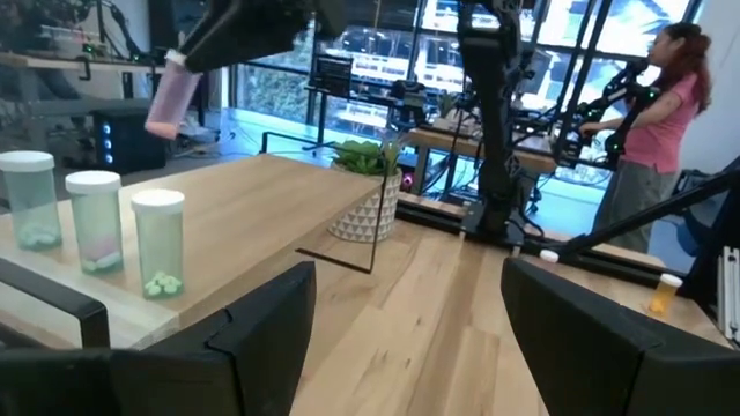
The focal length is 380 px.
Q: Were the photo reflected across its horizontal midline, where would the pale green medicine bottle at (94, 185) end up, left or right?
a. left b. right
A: a
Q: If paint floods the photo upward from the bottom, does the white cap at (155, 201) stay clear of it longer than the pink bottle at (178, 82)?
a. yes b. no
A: b
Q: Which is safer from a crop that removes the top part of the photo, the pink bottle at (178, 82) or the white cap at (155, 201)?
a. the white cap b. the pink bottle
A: a
